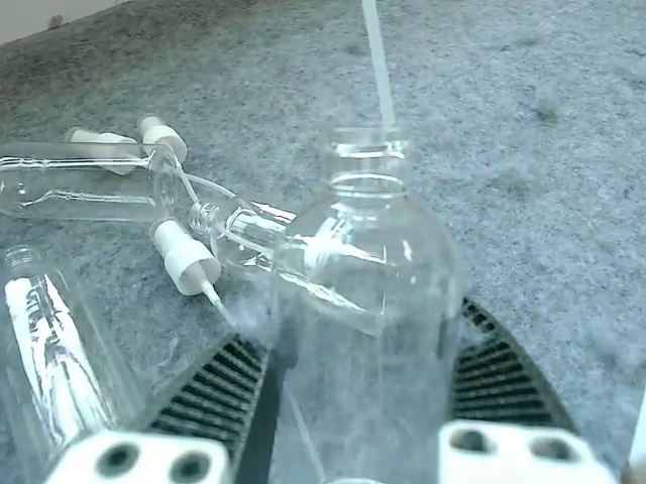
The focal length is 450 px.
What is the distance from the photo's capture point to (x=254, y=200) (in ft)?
0.86

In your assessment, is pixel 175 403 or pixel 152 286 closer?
pixel 175 403

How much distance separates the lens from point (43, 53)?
1.196 ft

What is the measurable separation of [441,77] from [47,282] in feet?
0.98

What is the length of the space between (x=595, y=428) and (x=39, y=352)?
23.4 centimetres

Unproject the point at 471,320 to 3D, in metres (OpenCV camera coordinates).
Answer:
(0.036, 0.019, 0.111)

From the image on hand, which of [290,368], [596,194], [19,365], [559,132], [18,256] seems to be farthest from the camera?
[559,132]

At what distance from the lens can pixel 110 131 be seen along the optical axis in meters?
0.30

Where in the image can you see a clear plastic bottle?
(50, 353)

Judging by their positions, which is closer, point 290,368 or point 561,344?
point 290,368

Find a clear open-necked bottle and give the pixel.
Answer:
(368, 293)

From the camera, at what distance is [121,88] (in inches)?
13.29

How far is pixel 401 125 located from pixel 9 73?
0.30m

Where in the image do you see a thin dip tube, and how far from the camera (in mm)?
[380,61], 368 mm

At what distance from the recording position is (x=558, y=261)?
23.7 centimetres

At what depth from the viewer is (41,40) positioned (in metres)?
0.38

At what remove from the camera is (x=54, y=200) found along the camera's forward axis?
26.2cm

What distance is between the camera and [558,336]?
0.684 feet

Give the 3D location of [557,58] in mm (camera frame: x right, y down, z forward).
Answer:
(192, -149, 373)

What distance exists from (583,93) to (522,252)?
0.18m
